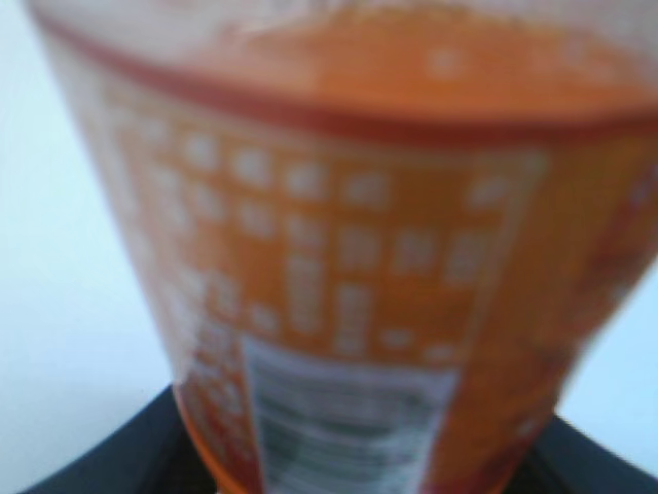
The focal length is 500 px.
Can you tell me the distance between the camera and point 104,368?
0.185 metres

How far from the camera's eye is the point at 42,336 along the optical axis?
193mm

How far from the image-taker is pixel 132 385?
0.592 feet

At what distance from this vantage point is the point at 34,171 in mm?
262

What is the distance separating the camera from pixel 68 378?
0.182 m

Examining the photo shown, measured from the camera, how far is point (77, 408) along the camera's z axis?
0.174 metres

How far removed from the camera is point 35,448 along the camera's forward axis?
0.534 ft

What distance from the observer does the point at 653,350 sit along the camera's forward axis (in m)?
0.197
